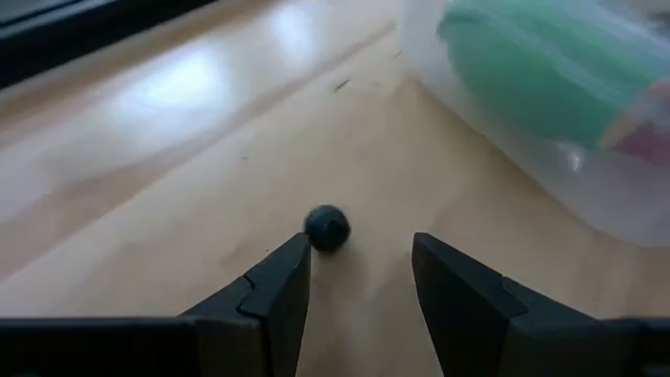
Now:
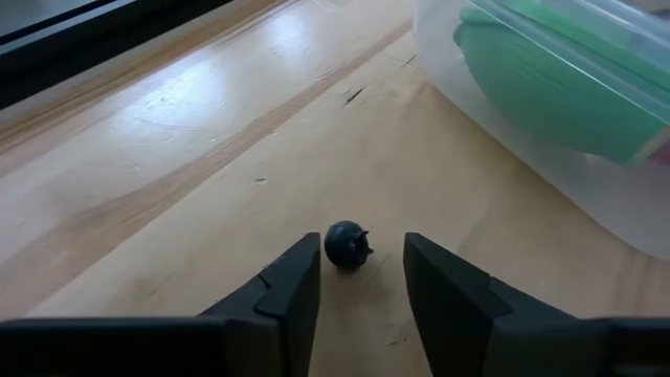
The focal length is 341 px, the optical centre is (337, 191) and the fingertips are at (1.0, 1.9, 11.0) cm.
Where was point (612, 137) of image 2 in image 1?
[579, 122]
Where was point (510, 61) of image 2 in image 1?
[490, 53]
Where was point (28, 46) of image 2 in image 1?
[27, 32]
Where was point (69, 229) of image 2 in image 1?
[62, 197]
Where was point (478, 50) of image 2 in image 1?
[461, 43]
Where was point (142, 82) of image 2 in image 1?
[142, 66]
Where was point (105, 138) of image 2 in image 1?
[102, 116]
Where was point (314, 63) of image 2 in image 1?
[305, 54]
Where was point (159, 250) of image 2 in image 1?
[144, 221]
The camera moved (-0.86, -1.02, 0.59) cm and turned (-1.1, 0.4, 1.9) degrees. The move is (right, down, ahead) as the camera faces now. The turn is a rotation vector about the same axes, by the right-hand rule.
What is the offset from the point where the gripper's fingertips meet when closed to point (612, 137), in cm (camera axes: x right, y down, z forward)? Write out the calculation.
In image 1: (579, 122)
Lens distortion: small
With the camera's turn undone = (579, 122) rotated by (1.1, -0.4, -1.9) degrees = (574, 108)
Parallax in x = 574 - 612 = -38 px
Pixels from centre = 574 - 337 = 237 px
Depth = (focal length · move right - pixels from centre · move ahead) / parallax = (341 · (-0.86) - 237 · 0.59) / (-38) = (-293.26 - 139.83) / (-38) = -433.09 / (-38) = 11.4 cm
Right of the camera ≈ 9.4 cm
Down from the camera ≈ -1.8 cm
From the fingertips = (right, down, depth) - fingertips = (9.4, -1.8, 11.4) - (1.0, 1.9, 11.0) = (8.4, -3.7, 0.4) cm
Between the fingers? no
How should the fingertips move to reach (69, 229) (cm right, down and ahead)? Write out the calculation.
In image 1: (62, 197)
Lens distortion: small
With the camera's turn undone = (62, 197) rotated by (1.1, -0.4, -1.9) degrees = (58, 200)
Parallax in y = 200 - 229 = -29 px
Pixels from centre = 200 - 191 = 9 px
Depth = (focal length · move down - pixels from centre · move ahead) / parallax = (341 · (-1.02) - 9 · 0.59) / (-29) = (-347.82 - 5.31) / (-29) = -353.13 / (-29) = 12.2 cm
Right of the camera = (x - centre x) · depth / focal length = (69 - 337) · 12.2 / 341 = -9.6 cm
Down from the camera = (y - centre y) · depth / focal length = (229 - 191) · 12.2 / 341 = 1.4 cm
From the fingertips = (right, down, depth) - fingertips = (-9.6, 1.4, 12.2) - (1.0, 1.9, 11.0) = (-10.6, -0.5, 1.2) cm
Between the fingers? no
